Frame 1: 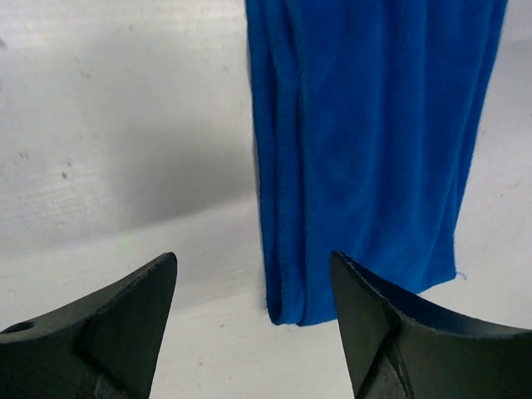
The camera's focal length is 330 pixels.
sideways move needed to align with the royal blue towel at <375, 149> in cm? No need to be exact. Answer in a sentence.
I'd say 7 centimetres to the right.
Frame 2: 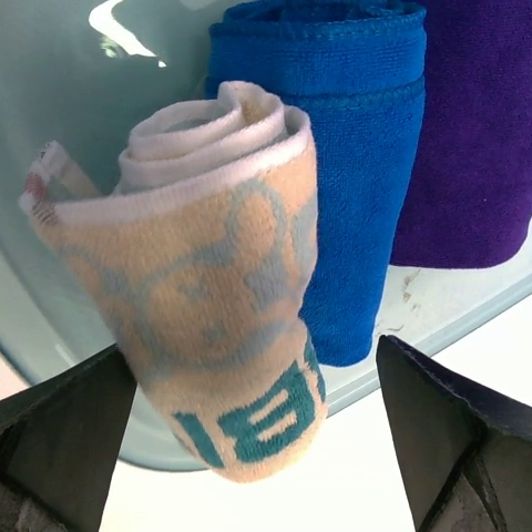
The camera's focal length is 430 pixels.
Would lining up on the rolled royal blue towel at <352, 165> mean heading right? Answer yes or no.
Yes.
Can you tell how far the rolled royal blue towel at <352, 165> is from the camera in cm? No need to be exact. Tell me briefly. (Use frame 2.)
Maybe 16 centimetres.
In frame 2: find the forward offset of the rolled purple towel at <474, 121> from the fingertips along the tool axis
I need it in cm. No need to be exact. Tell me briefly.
Close to 10 centimetres.
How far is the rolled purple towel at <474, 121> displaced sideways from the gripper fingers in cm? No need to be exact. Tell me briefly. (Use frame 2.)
Estimate: 10 centimetres to the right.
